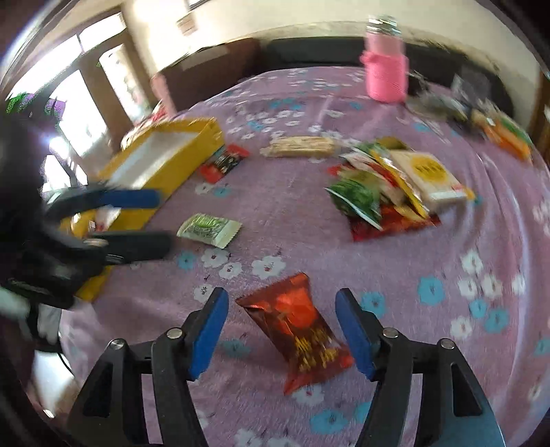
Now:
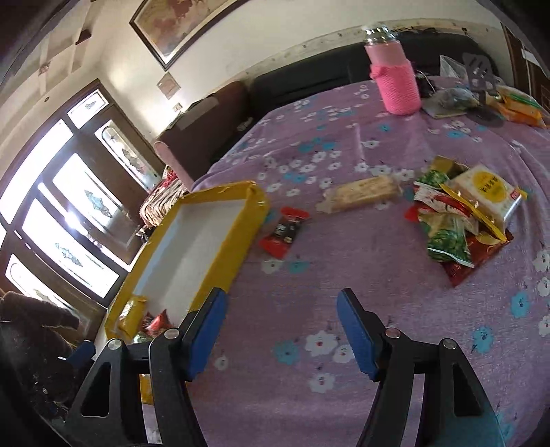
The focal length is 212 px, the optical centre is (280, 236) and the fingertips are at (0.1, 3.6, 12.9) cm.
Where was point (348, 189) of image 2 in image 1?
[291, 140]
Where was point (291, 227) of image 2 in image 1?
[229, 160]
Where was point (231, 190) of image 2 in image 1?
[195, 124]
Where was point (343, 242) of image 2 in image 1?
[267, 181]
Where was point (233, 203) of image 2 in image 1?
[192, 134]
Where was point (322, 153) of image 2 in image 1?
[288, 112]
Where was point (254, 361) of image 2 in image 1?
[160, 264]
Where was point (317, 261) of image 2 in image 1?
[239, 191]
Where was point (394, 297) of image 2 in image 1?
[291, 234]
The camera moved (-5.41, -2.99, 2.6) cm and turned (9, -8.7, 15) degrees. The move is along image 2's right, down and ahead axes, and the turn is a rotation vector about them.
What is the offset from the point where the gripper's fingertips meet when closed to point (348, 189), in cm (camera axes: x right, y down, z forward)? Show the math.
Match in image 1: (291, 140)
Lens distortion: too large to triangulate
Depth: about 23.6 cm
Right of the camera: about 8.0 cm
Down from the camera: about -5.6 cm
Offset = (right, down, depth) - fingertips = (8.0, -5.6, 23.6) - (0.1, 3.6, 12.9) = (7.9, -9.2, 10.7) cm
Between the fingers? no
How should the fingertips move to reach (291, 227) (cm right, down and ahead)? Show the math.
Match in image 1: (229, 160)
Lens distortion: too large to triangulate
Depth: about 24.0 cm
Right of the camera = (x - centre x) * depth / focal length = (291 - 280) * 24.0 / 212 = 1.2 cm
Down from the camera = (y - centre y) * depth / focal length = (227 - 236) * 24.0 / 212 = -1.0 cm
Offset = (right, down, depth) - fingertips = (1.2, -1.0, 24.0) - (0.1, 3.6, 12.9) = (1.1, -4.6, 11.1) cm
Between the fingers? no
